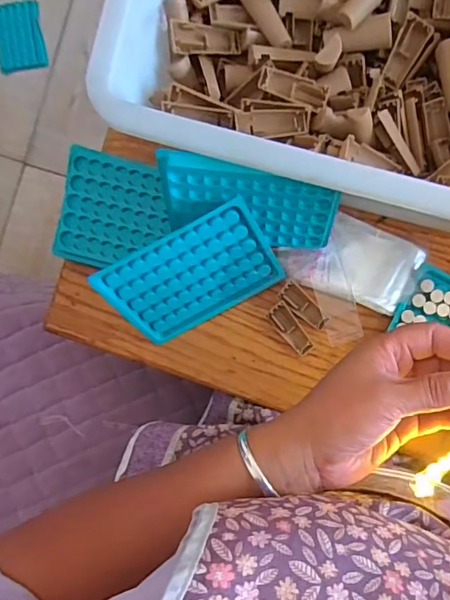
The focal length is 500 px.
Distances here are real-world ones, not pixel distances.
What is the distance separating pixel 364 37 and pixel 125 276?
0.250 meters

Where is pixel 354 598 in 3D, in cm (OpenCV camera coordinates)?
(5.4, 12.5, 18.5)

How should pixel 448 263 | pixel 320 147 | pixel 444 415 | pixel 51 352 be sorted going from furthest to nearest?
pixel 51 352
pixel 448 263
pixel 320 147
pixel 444 415

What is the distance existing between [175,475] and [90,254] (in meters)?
0.227

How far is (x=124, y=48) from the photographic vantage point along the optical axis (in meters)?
0.393

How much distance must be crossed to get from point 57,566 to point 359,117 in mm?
349

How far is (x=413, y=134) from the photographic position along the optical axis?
1.268 feet

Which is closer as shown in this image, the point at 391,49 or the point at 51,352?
the point at 391,49

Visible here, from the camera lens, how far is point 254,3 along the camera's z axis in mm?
409

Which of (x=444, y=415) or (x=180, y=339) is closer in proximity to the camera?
(x=444, y=415)

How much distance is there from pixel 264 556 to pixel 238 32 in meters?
0.375

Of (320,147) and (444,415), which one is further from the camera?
(320,147)

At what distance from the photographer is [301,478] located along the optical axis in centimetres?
29.3

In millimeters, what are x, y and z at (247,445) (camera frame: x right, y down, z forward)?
(15, 91, 300)

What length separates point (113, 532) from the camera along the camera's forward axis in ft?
1.001

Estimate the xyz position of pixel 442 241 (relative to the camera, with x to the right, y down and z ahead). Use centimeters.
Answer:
(19.6, -5.0, 43.9)

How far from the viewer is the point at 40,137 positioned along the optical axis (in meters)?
1.157

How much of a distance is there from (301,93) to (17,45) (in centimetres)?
93.1

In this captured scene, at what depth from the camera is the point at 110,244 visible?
469 millimetres

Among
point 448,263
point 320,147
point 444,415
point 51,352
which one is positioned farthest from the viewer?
point 51,352

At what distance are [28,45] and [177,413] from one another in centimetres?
88.4

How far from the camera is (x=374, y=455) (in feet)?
0.985

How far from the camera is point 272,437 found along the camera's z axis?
0.969ft
